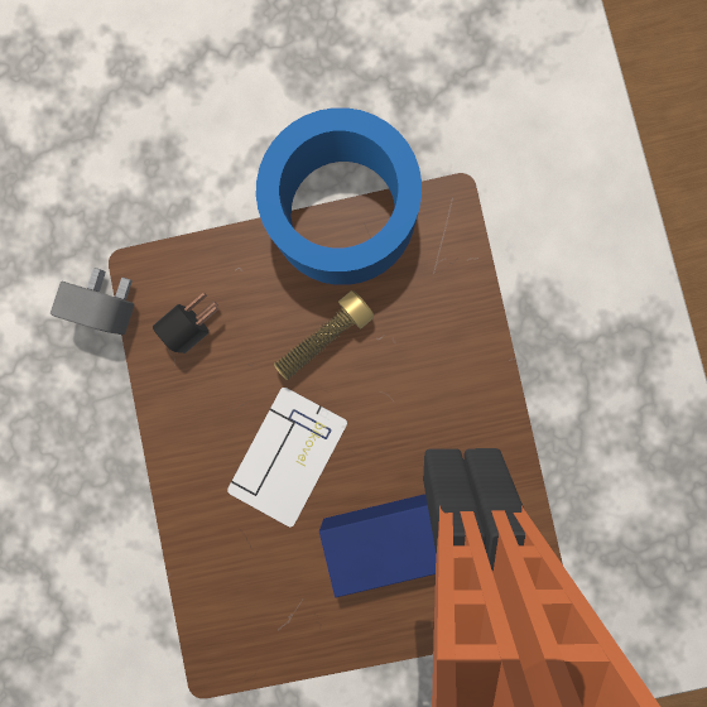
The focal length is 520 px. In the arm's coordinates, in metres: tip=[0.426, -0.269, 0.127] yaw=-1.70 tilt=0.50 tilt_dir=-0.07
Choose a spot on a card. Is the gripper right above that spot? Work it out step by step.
Card: at (287, 456)
Going straight down, the gripper lands at: (408, 410)
Gap right in the image ~ -0.087 m
Gap up in the image ~ -0.032 m
Image right, in the arm's axes = (cos(yaw), sin(yaw)) = (cos(-1.70), sin(-1.70)) = (-0.129, -0.992)
Image up, in the arm's axes = (-sin(yaw), cos(yaw)) = (0.992, -0.129)
Move = gap right * image right + gap up * image up = -0.087 * (-0.129, -0.992) + (-0.032) * (0.992, -0.129) = (-0.021, 0.090) m
New position = tip + move = (0.426, -0.269) + (-0.021, 0.090) = (0.405, -0.179) m
Length of the move = sqrt((-0.021)**2 + 0.090**2) = 0.092 m
Lined up (within 0.02 m)? 0.092 >= 0.02, so no
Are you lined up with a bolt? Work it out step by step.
Bolt: at (327, 335)
Going straight down, the gripper lands at: (408, 410)
Gap right in the image ~ -0.056 m
Gap up in the image ~ 0.053 m
Image right, in the arm's axes = (cos(yaw), sin(yaw)) = (cos(-1.70), sin(-1.70)) = (-0.129, -0.992)
Image up, in the arm's axes = (-sin(yaw), cos(yaw)) = (0.992, -0.129)
Move = gap right * image right + gap up * image up = -0.056 * (-0.129, -0.992) + 0.053 * (0.992, -0.129) = (0.060, 0.049) m
New position = tip + move = (0.426, -0.269) + (0.060, 0.049) = (0.486, -0.220) m
Length of the move = sqrt(0.060**2 + 0.049**2) = 0.077 m
Lined up (within 0.02 m)? 0.077 >= 0.02, so no
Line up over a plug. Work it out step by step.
Plug: at (184, 326)
Going straight down, the gripper lands at: (408, 410)
Gap right in the image ~ -0.151 m
Gap up in the image ~ 0.059 m
Image right, in the arm's axes = (cos(yaw), sin(yaw)) = (cos(-1.70), sin(-1.70)) = (-0.129, -0.992)
Image up, in the arm's axes = (-sin(yaw), cos(yaw)) = (0.992, -0.129)
Move = gap right * image right + gap up * image up = -0.151 * (-0.129, -0.992) + 0.059 * (0.992, -0.129) = (0.078, 0.142) m
New position = tip + move = (0.426, -0.269) + (0.078, 0.142) = (0.504, -0.127) m
Length of the move = sqrt(0.078**2 + 0.142**2) = 0.162 m
Lined up to begin with (within 0.02 m)? 0.162 >= 0.02, so no
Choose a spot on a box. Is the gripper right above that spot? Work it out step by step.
Box: at (379, 546)
Going straight down, the gripper lands at: (408, 410)
Gap right in the image ~ -0.021 m
Gap up in the image ~ -0.084 m
Image right, in the arm's axes = (cos(yaw), sin(yaw)) = (cos(-1.70), sin(-1.70)) = (-0.129, -0.992)
Image up, in the arm's axes = (-sin(yaw), cos(yaw)) = (0.992, -0.129)
Move = gap right * image right + gap up * image up = -0.021 * (-0.129, -0.992) + (-0.084) * (0.992, -0.129) = (-0.081, 0.032) m
New position = tip + move = (0.426, -0.269) + (-0.081, 0.032) = (0.345, -0.237) m
Length of the move = sqrt((-0.081)**2 + 0.032**2) = 0.087 m
Lined up (within 0.02 m)? 0.087 >= 0.02, so no
